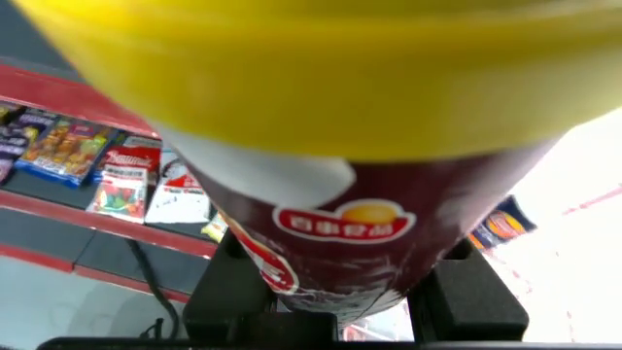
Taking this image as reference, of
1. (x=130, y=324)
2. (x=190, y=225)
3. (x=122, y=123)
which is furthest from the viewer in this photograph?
(x=130, y=324)

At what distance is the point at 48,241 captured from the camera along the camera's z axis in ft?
3.41

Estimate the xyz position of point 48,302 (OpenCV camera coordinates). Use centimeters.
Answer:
(-81.7, 39.7, 100.4)

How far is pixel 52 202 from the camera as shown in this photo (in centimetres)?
69.6

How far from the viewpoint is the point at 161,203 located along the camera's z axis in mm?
692

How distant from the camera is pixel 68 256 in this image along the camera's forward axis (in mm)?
1022

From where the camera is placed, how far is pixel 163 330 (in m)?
1.00

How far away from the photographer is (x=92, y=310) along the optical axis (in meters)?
1.00

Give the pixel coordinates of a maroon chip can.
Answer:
[339,224]

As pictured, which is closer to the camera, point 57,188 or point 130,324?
point 57,188

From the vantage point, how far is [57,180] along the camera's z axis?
0.71 metres

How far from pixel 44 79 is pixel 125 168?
0.41 m

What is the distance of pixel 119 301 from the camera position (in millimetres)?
1021

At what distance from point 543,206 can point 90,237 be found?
1.23m

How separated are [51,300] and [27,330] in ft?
0.29

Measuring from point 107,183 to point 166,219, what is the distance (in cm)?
16.0

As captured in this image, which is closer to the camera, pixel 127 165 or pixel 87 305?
pixel 127 165

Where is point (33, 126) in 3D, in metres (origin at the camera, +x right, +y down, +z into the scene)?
(-0.672, -0.121, 0.780)
